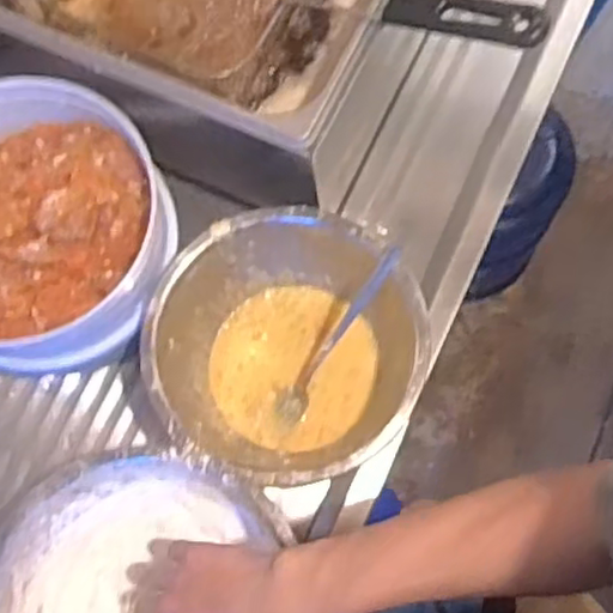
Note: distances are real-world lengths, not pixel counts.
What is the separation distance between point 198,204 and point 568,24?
15.62 inches

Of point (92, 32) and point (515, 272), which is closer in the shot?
point (92, 32)

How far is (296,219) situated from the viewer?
648mm

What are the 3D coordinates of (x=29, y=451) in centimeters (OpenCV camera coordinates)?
(-23.7, 12.5, 70.4)

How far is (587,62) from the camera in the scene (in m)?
1.463

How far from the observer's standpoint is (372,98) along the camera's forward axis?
775 mm

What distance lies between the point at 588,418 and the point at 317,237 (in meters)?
1.010

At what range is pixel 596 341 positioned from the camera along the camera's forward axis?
4.929ft

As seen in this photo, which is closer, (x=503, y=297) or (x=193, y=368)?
(x=193, y=368)

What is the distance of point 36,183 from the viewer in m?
0.653

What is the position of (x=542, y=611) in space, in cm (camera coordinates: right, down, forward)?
(18.3, 23.6, 60.0)

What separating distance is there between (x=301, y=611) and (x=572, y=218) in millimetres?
1197

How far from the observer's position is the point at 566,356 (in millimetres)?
1495

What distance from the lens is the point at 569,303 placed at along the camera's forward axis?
4.924 feet

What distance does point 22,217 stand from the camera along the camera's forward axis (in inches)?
24.98

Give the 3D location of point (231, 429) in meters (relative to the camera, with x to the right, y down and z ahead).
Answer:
(-0.063, 0.104, 0.683)

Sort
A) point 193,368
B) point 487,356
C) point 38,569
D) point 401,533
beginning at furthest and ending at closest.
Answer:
point 487,356
point 193,368
point 38,569
point 401,533

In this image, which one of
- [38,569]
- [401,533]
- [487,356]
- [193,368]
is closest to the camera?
[401,533]

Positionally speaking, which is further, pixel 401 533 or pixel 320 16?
pixel 320 16

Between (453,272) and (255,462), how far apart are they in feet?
0.784

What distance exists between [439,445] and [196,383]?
851mm

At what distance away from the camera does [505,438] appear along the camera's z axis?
1.462m

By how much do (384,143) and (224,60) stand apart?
0.166 m
